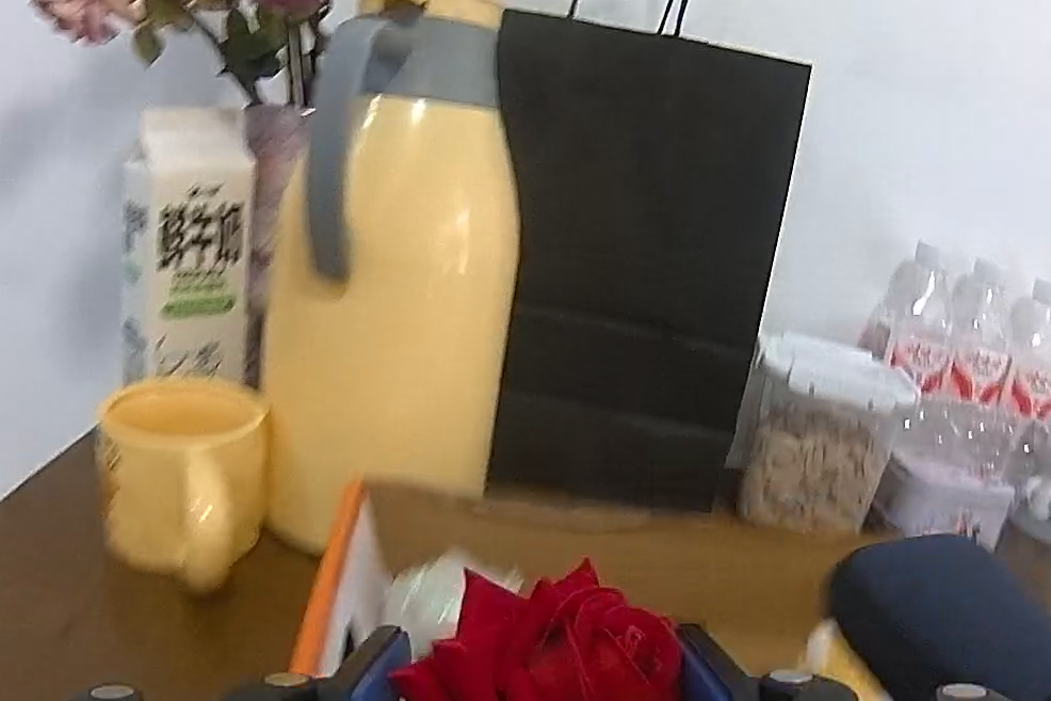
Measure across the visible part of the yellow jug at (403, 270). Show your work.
Physical span ≈ 13.0 cm
Opposite edges: (276, 251), (514, 287)
Apparent span = √((514 - 276)² + (287 - 251)²) = 241 px
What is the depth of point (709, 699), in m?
0.112
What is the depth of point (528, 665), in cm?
13.0
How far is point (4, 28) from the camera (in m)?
0.551
